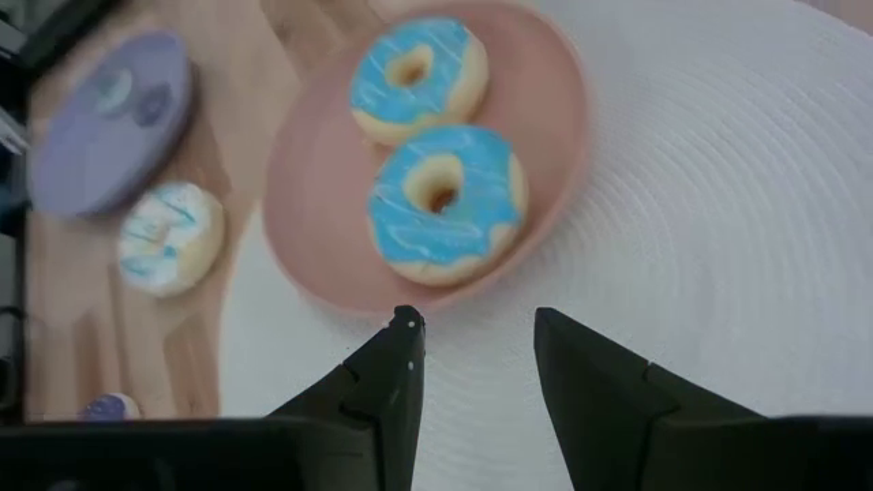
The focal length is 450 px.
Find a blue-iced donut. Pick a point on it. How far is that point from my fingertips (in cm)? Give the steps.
Where the fingertips would meet: pixel (480, 324), depth ≈ 10.9 cm
Blue-iced donut: pixel (419, 82), depth ≈ 23.9 cm
Forward = object depth − fingertip depth = 23.9 − 10.9 = 13.0 cm
Right of the fingertips ≈ -2.0 cm
Down from the fingertips ≈ -10.8 cm
Straight-line distance = √(forward² + right² + down²) = √(13.0² + (-2.0)² + (-10.8)²) = 17.0 cm
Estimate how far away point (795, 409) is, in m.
0.157
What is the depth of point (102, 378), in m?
0.315
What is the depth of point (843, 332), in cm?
15.9
